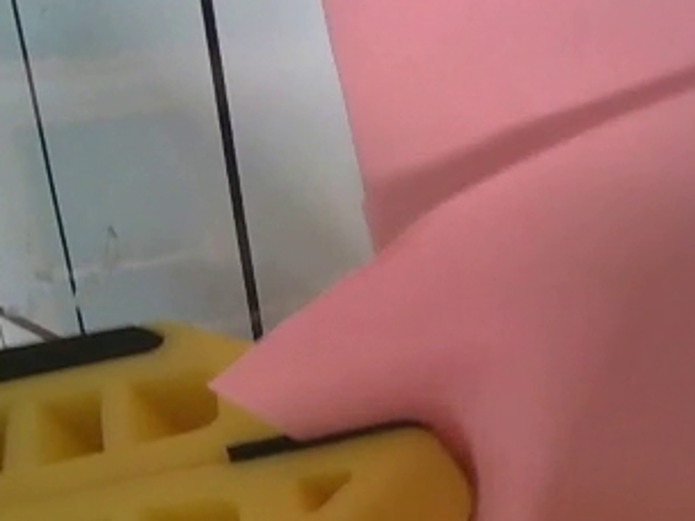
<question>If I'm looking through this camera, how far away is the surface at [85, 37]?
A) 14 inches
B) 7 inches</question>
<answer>B)</answer>
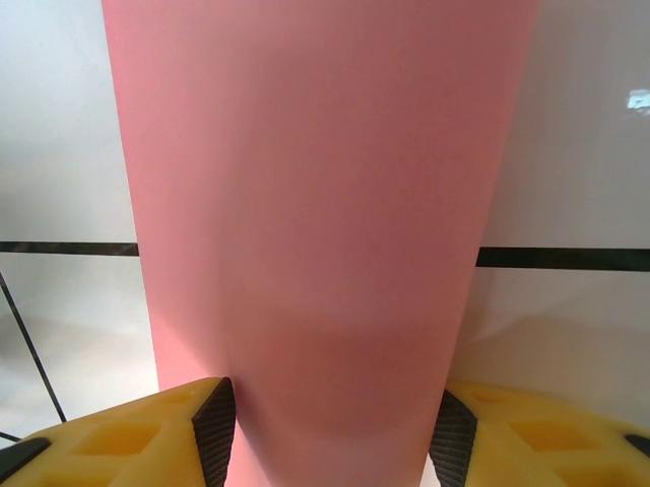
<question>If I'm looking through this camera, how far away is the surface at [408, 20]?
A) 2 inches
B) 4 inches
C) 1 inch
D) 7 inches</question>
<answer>A)</answer>
